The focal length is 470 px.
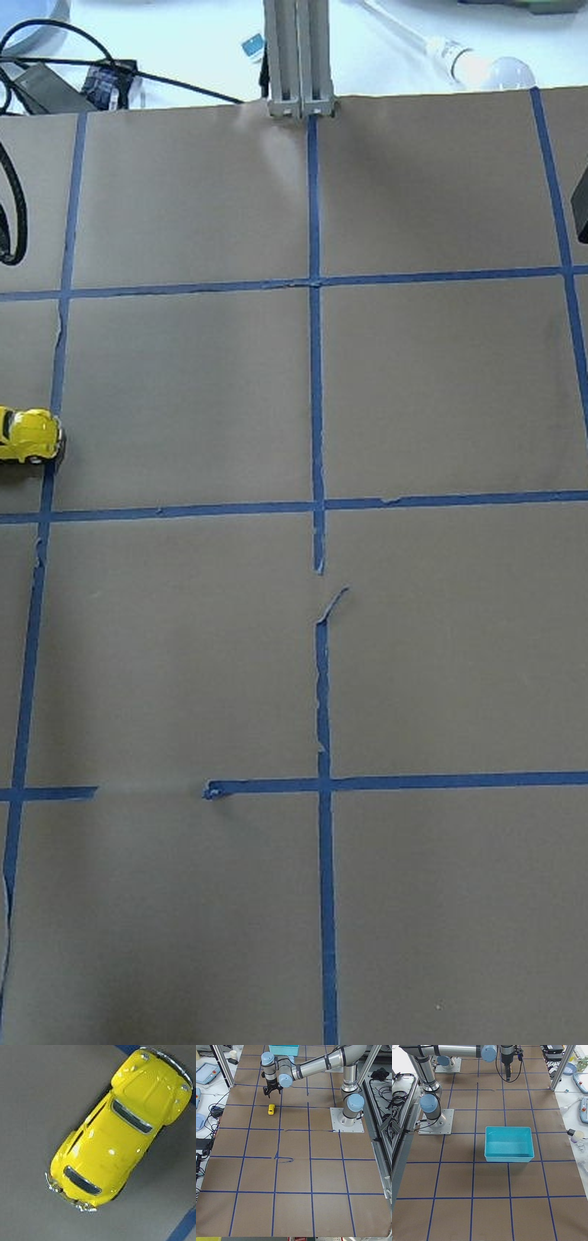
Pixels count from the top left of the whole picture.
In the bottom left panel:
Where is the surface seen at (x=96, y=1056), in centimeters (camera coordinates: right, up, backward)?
(-0.1, 5.7, -31.2)

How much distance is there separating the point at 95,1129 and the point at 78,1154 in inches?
0.72

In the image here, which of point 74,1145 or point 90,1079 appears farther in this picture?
point 90,1079

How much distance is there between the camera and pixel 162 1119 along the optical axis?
286 millimetres

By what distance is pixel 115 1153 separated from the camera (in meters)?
0.28

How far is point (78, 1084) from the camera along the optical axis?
12.51 inches

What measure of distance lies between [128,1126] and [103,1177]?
0.112 ft

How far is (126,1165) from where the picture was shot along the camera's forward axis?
0.940 ft

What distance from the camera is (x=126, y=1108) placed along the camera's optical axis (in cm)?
28.3

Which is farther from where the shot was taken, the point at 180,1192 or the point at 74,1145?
the point at 180,1192

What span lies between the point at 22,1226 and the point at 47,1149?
0.06 metres

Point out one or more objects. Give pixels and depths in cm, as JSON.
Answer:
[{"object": "yellow beetle car", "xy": [117, 1135], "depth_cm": 28.2}]

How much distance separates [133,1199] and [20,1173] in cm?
7.8

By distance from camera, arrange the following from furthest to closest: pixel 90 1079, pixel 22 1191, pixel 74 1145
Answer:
pixel 22 1191 > pixel 90 1079 > pixel 74 1145

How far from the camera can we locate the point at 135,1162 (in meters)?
0.29

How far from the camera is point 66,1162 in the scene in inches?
11.61

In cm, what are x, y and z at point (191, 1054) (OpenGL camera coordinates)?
(6.1, 5.8, -30.5)

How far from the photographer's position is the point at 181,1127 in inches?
12.44
